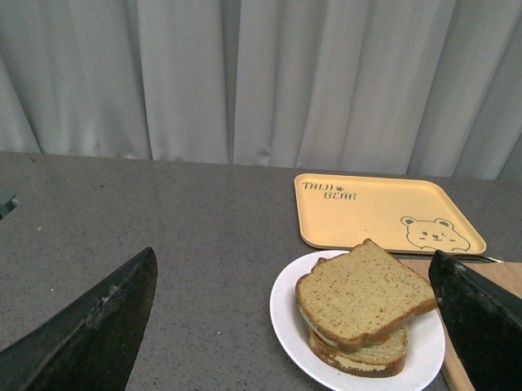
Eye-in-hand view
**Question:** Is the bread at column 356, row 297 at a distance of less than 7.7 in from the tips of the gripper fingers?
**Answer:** no

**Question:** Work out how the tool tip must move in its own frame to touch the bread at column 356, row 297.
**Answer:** 3.8 in right / 8.1 in down / 7.0 in forward

